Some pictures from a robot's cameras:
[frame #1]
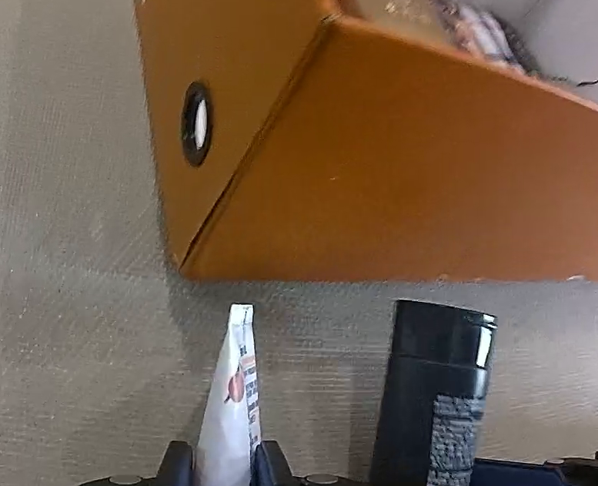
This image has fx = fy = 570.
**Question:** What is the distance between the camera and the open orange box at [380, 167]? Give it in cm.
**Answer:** Maybe 16.8 centimeters.

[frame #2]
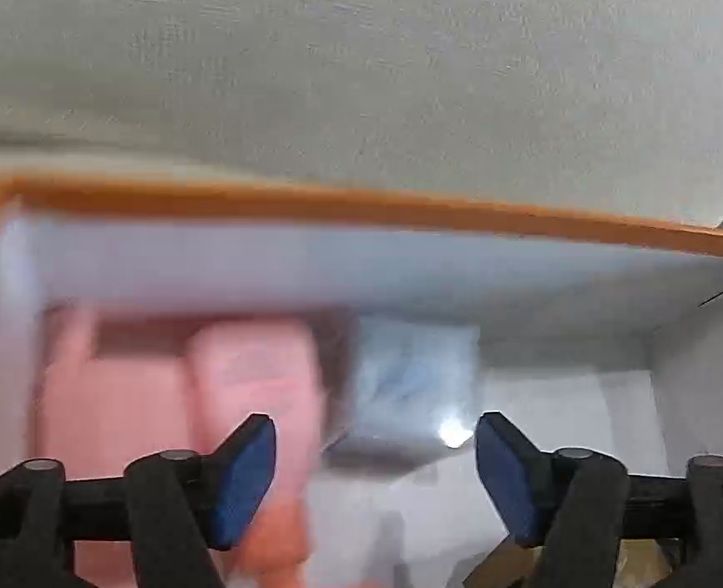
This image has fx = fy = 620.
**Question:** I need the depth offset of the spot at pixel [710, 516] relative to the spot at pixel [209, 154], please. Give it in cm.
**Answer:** That's about -23.1 centimeters.

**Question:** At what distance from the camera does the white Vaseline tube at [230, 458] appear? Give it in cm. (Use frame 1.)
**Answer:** The white Vaseline tube at [230, 458] sits about 12.4 centimeters away.

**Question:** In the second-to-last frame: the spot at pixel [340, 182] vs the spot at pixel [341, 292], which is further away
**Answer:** The spot at pixel [341, 292].

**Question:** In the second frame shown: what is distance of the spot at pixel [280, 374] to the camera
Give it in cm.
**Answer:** It's roughly 20.7 centimeters from the lens.

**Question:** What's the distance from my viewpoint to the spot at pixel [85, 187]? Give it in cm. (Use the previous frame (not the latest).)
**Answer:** Roughly 20.8 centimeters from the viewpoint.

